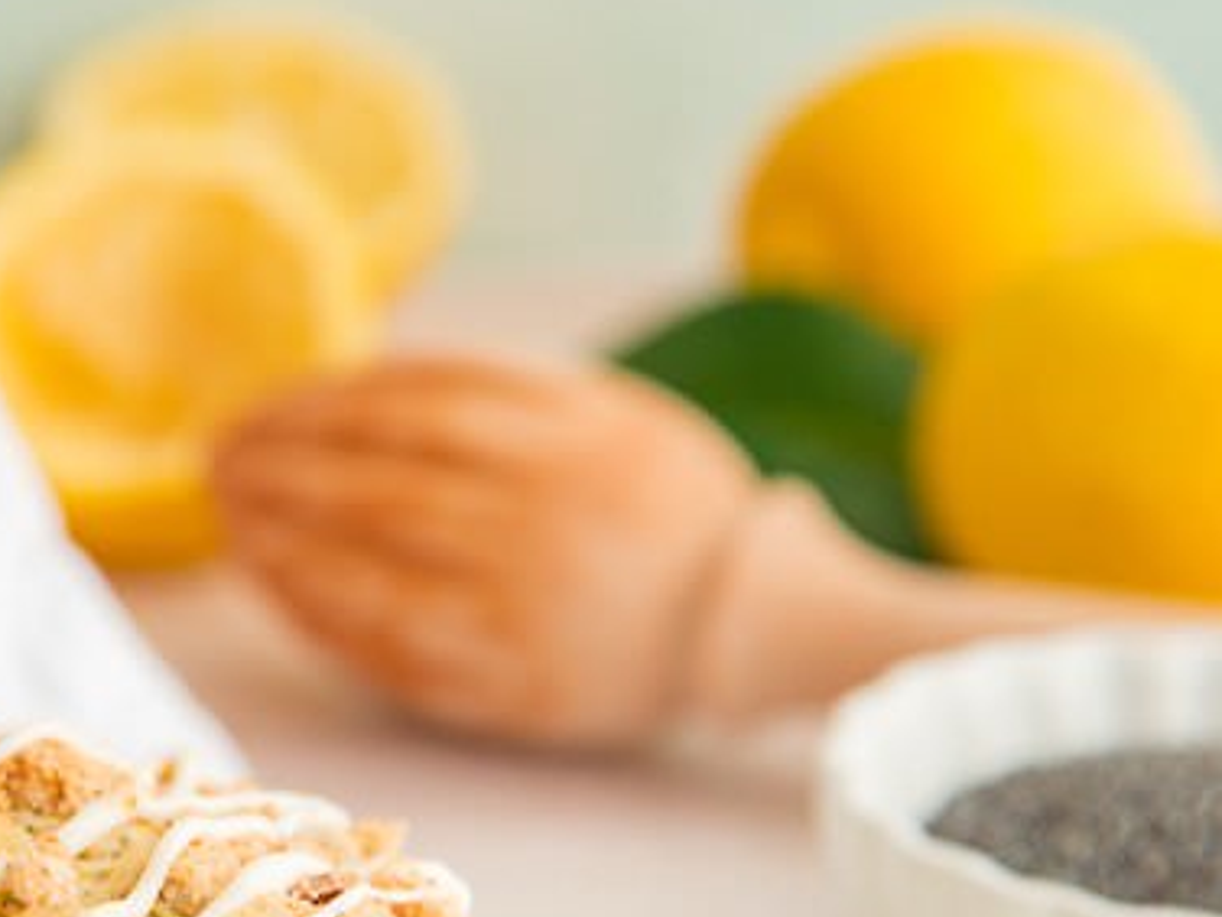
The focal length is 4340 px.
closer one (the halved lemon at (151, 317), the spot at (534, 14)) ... The halved lemon at (151, 317)
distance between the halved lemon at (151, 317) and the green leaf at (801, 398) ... 0.098 m
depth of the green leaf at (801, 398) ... 0.600 m
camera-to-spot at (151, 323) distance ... 0.634 m
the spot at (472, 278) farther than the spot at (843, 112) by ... 0.158 m
